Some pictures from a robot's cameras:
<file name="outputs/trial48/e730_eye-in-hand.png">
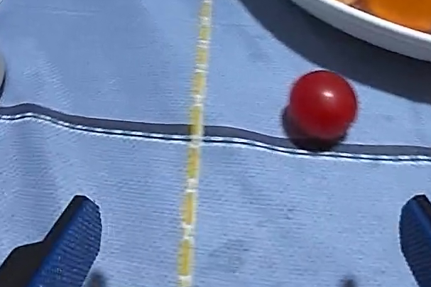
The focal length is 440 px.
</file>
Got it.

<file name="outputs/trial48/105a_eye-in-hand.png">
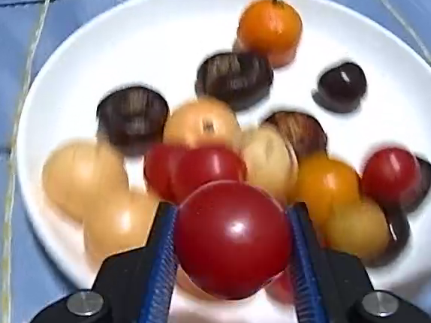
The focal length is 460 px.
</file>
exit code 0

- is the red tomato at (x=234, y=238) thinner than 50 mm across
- yes
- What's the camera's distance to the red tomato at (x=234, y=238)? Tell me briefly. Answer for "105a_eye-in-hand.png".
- Depth: 102 mm.
